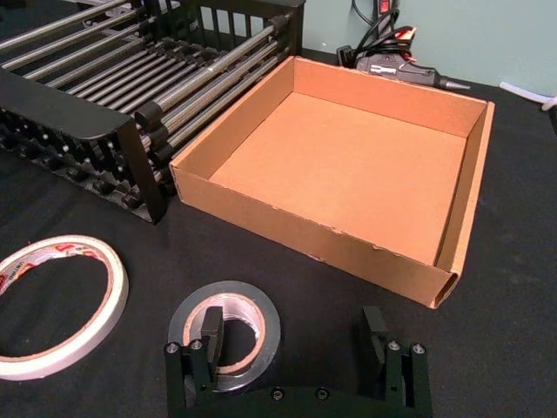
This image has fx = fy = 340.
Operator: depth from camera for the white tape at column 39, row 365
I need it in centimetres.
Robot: 18.2 cm
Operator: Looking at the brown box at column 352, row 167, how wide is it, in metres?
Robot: 0.203 m
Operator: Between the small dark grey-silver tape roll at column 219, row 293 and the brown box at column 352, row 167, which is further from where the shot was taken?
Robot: the brown box
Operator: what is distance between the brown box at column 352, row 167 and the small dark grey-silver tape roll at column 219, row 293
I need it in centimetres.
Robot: 16.6 cm
